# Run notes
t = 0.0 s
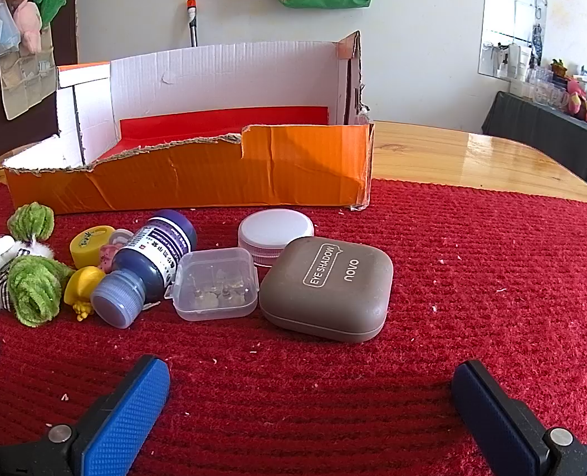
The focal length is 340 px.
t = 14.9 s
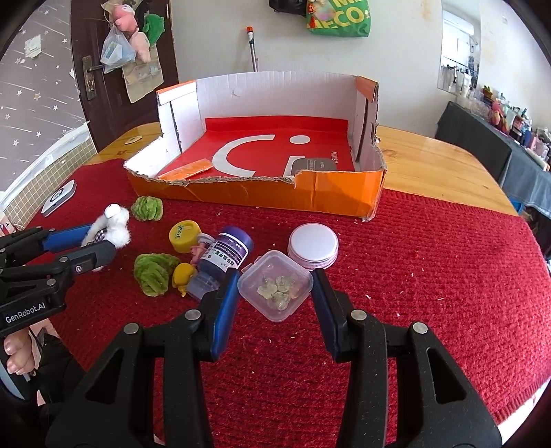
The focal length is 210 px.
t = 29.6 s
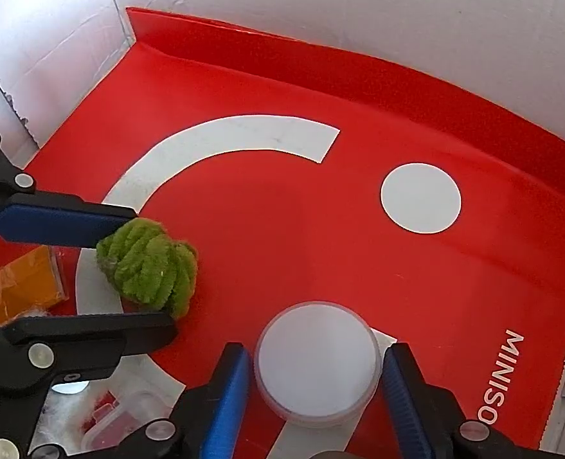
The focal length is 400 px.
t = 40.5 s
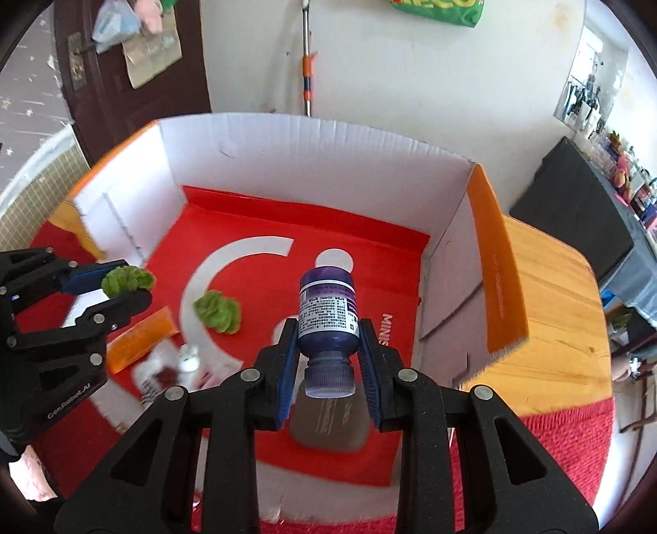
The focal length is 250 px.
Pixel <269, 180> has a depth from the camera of 20.9 cm.
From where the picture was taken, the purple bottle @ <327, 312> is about 10.3 cm away.
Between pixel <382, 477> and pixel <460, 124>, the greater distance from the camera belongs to pixel <460, 124>.
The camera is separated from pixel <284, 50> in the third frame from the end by 93.9 cm.
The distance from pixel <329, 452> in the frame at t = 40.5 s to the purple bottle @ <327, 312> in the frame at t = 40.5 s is 10.4 cm.
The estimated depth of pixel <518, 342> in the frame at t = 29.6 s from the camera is 11.6 cm.
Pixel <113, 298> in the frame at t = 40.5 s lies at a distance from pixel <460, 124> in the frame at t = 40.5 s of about 120.9 cm.
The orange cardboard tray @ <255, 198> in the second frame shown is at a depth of 18.8 cm.
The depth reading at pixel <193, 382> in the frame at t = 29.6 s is 12.1 cm.
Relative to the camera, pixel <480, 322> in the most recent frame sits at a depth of 10.9 cm.
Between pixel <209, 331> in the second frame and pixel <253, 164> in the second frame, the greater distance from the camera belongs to pixel <253, 164> in the second frame.
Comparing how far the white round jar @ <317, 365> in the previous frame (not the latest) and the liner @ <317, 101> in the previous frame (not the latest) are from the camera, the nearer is the white round jar.
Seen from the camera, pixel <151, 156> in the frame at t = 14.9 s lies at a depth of 24.3 cm.
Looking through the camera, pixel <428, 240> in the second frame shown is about 16.2 cm away.
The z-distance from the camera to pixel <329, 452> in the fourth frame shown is 12.9 cm.
